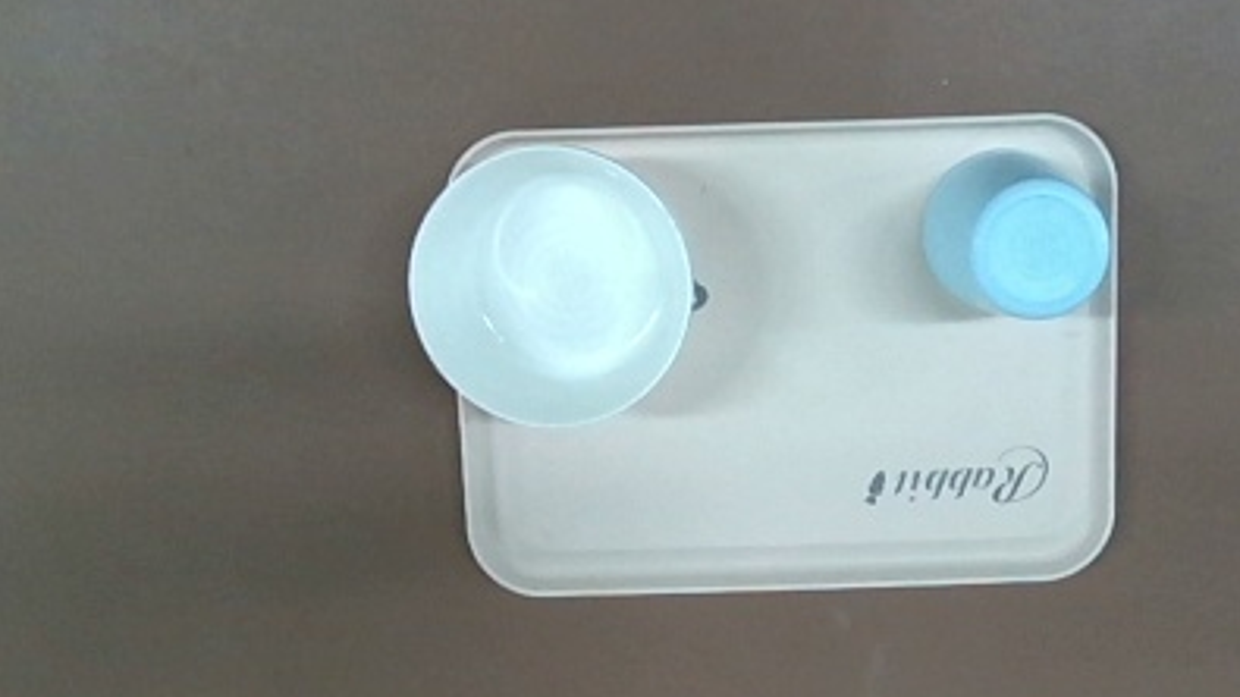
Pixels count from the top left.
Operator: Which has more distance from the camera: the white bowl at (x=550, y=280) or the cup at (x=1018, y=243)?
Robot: The white bowl
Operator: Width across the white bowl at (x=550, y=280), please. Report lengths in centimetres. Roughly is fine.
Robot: 12 centimetres
